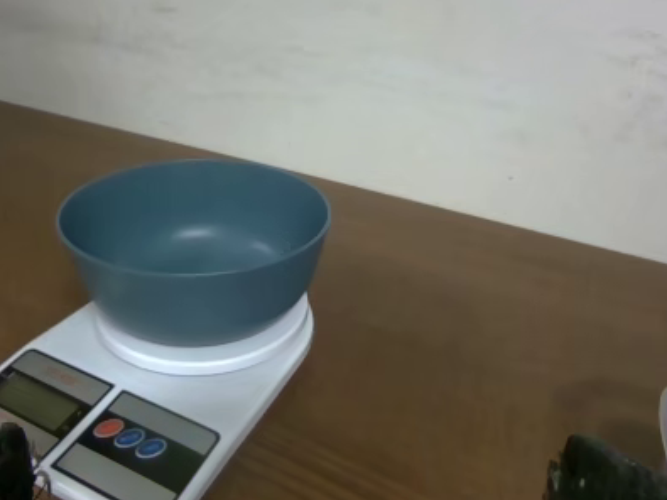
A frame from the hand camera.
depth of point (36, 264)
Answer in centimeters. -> Around 45.3 cm.
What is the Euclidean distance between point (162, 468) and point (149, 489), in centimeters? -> Roughly 1.2 cm in a straight line.
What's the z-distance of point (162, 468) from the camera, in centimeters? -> Close to 27.0 cm.
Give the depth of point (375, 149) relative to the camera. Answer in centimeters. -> Roughly 64.5 cm from the viewpoint.
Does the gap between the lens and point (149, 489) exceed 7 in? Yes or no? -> yes
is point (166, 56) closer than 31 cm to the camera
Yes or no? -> no
